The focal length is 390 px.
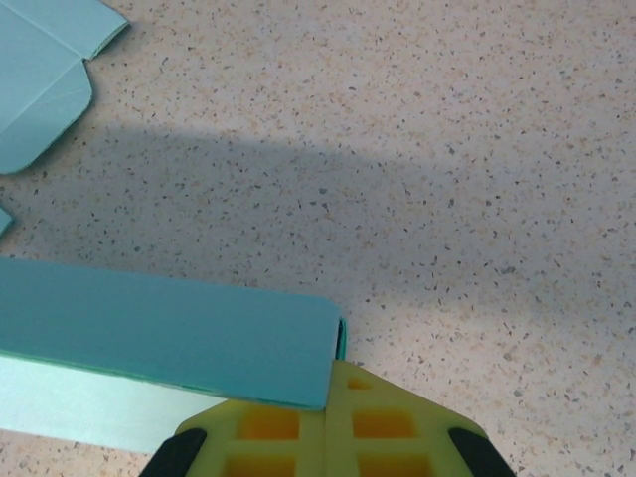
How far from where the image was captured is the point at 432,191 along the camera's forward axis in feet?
0.72

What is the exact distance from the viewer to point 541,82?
0.764 ft

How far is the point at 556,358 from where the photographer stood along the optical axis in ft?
0.63

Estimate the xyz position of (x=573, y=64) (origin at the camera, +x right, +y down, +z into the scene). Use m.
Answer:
(0.155, -0.109, 0.235)

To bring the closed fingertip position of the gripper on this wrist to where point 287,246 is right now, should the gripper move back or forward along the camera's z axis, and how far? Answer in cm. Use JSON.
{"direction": "forward", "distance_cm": 12.2}

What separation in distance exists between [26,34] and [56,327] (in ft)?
0.91

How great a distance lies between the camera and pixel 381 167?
22.4 cm

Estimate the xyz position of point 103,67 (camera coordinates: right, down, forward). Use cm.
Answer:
(-14.2, -11.5, 25.3)

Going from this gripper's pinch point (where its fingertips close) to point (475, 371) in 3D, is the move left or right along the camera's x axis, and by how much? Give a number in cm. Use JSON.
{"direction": "right", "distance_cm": 7.6}

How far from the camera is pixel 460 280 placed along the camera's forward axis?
20.5 centimetres

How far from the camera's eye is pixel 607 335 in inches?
7.63

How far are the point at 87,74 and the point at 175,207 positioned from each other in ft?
0.37

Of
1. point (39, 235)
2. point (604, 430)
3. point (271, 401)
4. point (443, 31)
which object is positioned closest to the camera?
point (271, 401)

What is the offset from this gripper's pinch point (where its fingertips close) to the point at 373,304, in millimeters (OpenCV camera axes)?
(27, -2, 111)

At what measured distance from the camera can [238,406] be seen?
0.232ft

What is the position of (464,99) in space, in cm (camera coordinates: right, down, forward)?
(8.7, -8.6, 23.3)

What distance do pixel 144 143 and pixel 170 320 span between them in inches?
7.21

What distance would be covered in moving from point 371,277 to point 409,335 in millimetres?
35

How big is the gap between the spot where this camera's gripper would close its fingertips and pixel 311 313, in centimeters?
1.8

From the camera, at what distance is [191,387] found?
7.2cm

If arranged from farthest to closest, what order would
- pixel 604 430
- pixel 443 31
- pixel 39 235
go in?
pixel 443 31
pixel 39 235
pixel 604 430

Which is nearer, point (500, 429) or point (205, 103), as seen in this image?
point (500, 429)

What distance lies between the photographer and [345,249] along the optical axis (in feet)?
0.70

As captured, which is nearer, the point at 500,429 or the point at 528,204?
the point at 500,429

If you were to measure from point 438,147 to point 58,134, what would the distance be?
8.86 inches

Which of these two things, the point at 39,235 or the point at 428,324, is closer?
the point at 428,324

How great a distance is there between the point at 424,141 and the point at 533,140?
2.45 inches
